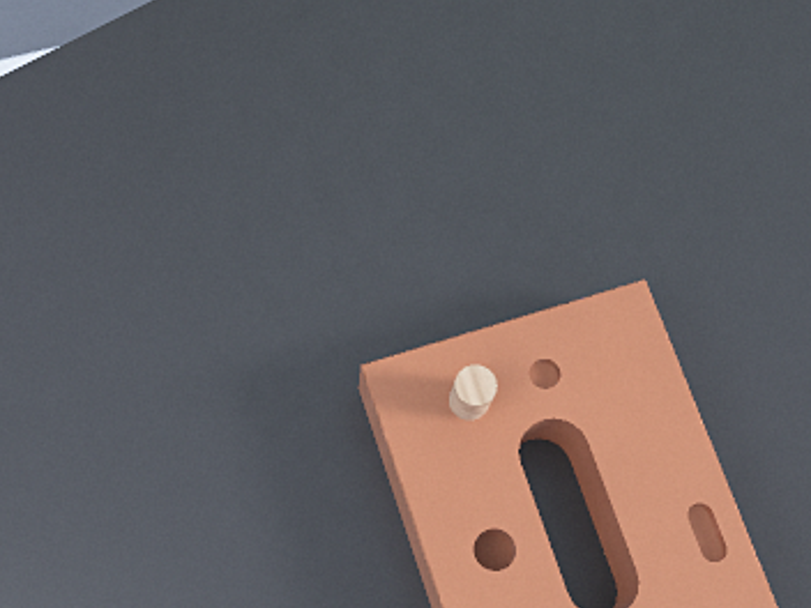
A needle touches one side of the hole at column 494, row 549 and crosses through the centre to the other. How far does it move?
About 12mm.
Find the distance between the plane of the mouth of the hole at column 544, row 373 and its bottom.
About 4mm.
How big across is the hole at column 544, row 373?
About 9mm.
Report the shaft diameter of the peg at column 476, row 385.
About 12mm.
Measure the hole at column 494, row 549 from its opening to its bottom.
About 12mm.
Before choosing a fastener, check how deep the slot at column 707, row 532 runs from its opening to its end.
About 4mm.
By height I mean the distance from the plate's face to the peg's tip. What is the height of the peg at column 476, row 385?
About 17mm.
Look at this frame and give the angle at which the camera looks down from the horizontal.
About 70 deg.
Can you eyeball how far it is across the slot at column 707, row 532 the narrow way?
About 7mm.
